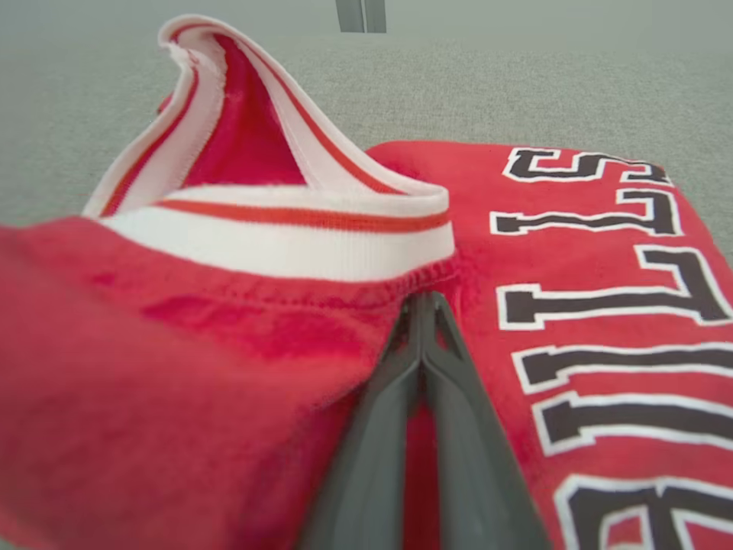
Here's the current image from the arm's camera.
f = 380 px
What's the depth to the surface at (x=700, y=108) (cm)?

about 19.9 cm

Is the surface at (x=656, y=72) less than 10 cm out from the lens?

no

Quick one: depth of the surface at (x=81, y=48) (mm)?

about 330 mm

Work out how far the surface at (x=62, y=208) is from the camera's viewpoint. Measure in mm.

about 187 mm

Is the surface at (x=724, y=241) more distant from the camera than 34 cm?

no

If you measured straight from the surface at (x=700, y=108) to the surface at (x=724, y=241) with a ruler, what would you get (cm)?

about 11.6 cm

